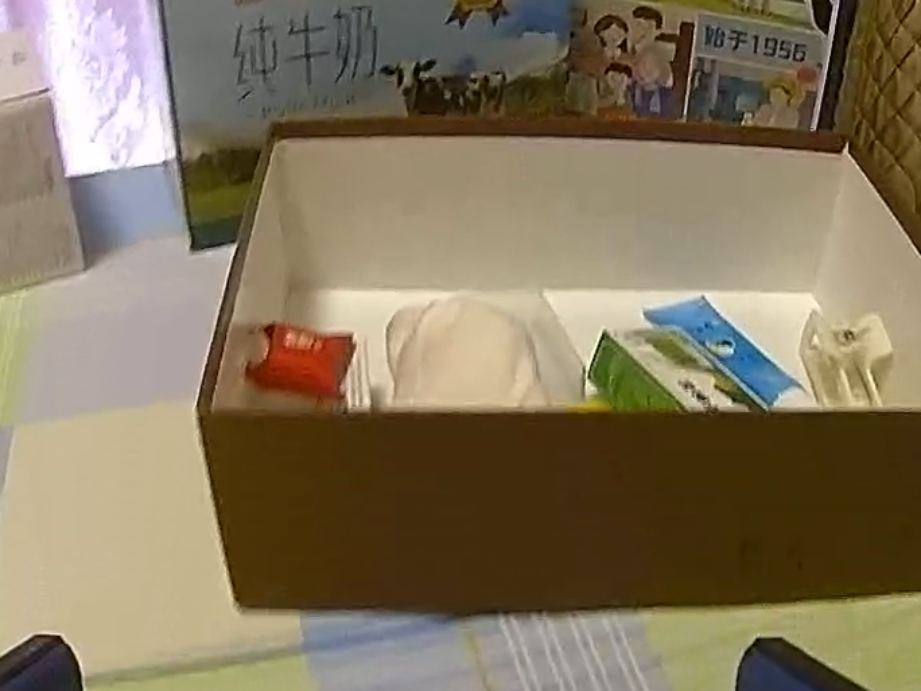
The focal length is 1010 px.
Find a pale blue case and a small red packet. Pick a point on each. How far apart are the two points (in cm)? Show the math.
Pale blue case: pixel (358, 58), depth ~ 59.8 cm
Small red packet: pixel (300, 357), depth ~ 46.2 cm
Gap across the image ~ 19.3 cm
Depth gap = 59.8 - 46.2 = 13.6 cm
Distance = sqrt(gap across the image**2 + depth gap**2) = sqrt(19.3**2 + 13.6**2) = 23.6 cm
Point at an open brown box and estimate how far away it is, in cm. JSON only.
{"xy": [614, 509], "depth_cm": 38.4}
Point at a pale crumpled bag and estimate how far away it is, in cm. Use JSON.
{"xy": [466, 350], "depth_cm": 44.1}
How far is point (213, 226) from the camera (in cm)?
63.9
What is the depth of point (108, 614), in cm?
43.0
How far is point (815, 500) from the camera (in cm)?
38.2
